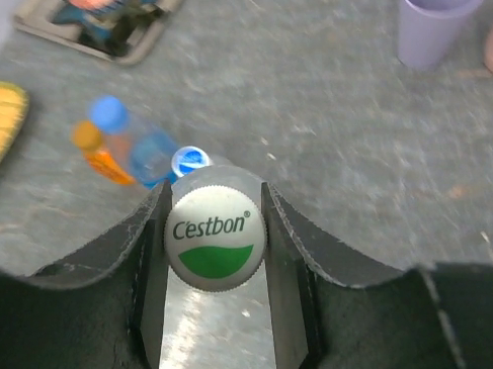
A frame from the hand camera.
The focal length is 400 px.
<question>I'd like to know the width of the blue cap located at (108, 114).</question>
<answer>About 1.6 in.</answer>
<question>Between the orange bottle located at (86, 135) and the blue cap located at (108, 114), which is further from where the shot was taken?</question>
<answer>The orange bottle.</answer>
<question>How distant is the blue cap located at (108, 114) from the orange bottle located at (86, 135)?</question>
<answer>About 5.6 in.</answer>
